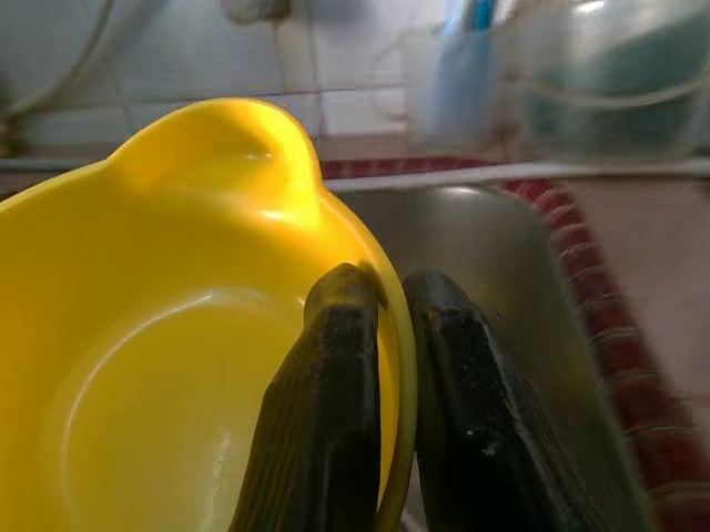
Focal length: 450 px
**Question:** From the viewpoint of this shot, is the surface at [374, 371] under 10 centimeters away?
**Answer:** Yes

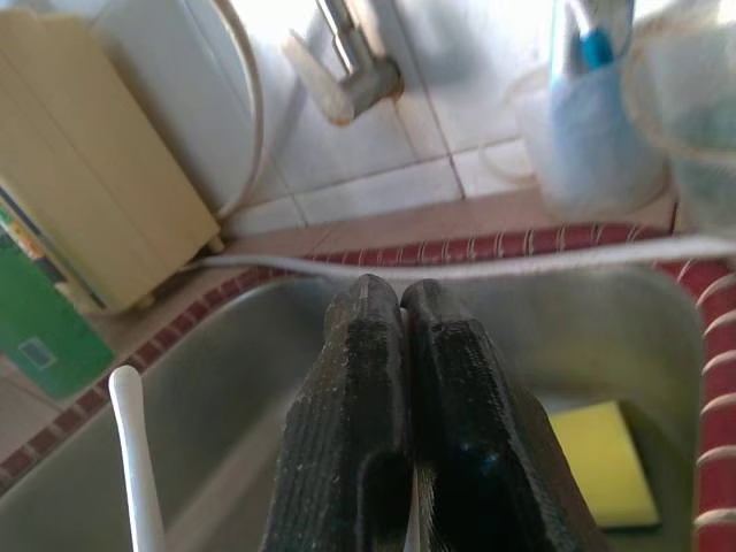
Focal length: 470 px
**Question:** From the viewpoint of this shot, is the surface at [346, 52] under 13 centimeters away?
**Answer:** No

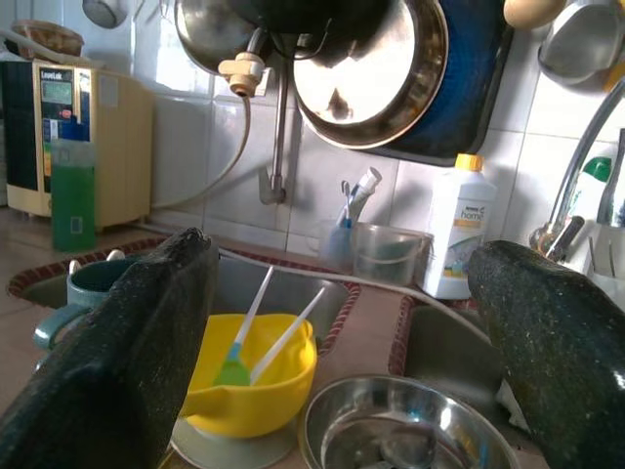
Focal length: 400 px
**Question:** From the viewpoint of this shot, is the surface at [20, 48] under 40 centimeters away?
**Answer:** No

